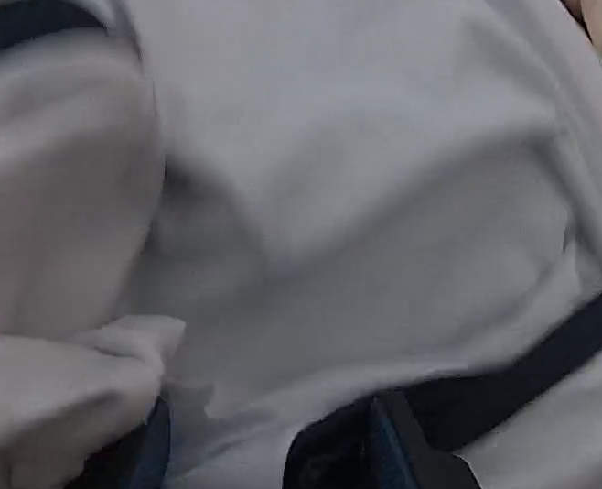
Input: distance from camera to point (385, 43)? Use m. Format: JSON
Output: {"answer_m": 0.161}
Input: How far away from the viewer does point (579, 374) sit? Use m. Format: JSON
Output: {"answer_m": 0.141}
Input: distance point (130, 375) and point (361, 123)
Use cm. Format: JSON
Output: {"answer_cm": 8.5}
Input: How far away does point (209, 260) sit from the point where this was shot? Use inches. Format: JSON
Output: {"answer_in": 5.0}
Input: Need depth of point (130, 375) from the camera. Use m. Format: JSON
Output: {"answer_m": 0.093}
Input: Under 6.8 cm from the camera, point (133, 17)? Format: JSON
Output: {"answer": false}
